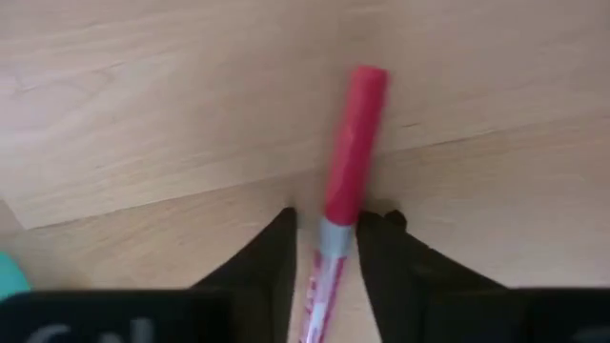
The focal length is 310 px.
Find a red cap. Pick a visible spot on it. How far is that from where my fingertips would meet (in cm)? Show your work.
Where the fingertips would meet: pixel (333, 222), depth ≈ 10.9 cm
Red cap: pixel (355, 142), depth ≈ 8.1 cm
Ahead = object depth - fingertip depth = 8.1 - 10.9 = -2.8 cm
Right of the fingertips ≈ 0.3 cm
Down from the fingertips ≈ -2.6 cm
Distance = √(ahead² + right² + down²) = √((-2.8)² + 0.3² + (-2.6)²) = 3.8 cm
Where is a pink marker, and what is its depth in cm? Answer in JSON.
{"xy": [369, 77], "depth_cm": 7.5}
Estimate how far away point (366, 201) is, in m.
0.086
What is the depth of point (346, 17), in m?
0.071
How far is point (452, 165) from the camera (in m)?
0.082
